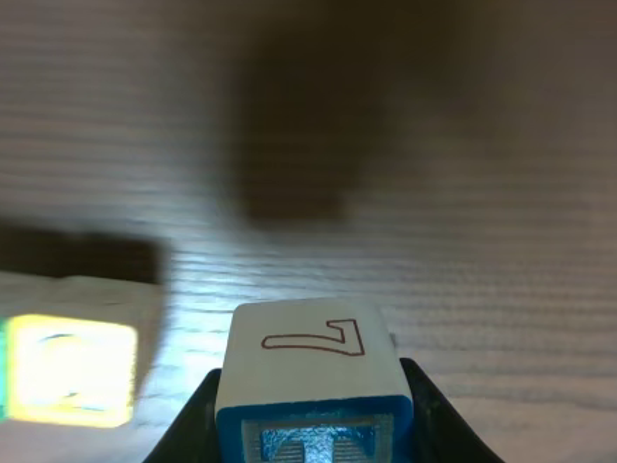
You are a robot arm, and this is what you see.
Measured across, the plain yellow-faced wooden cube located at column 70, row 355 comes to 3 centimeters.
The camera is separated from the plain yellow-faced wooden cube located at column 70, row 355 by 11 centimeters.
